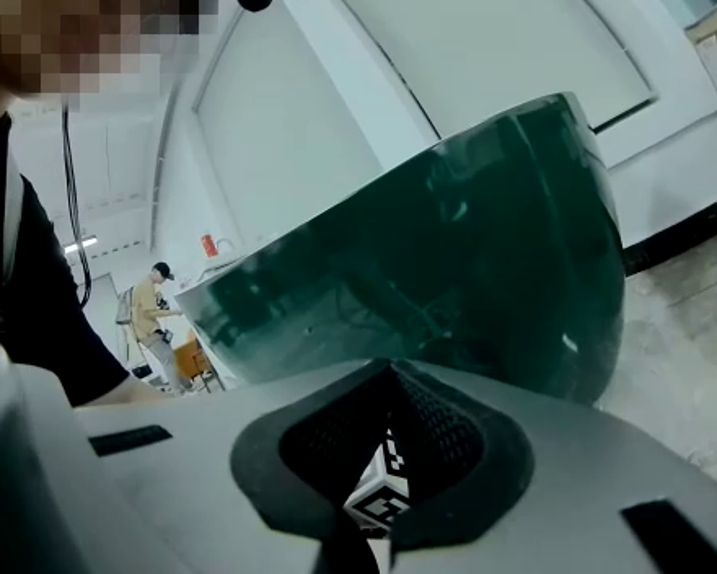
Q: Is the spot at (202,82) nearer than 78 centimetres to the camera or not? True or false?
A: False.
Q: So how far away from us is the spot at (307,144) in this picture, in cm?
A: Around 124.1 centimetres.
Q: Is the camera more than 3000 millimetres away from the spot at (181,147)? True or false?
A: False.
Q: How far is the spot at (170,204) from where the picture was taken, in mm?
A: Around 2642 millimetres.
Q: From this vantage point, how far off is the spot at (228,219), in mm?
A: Around 2065 millimetres.
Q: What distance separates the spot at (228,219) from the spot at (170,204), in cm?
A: Around 139.8 centimetres.
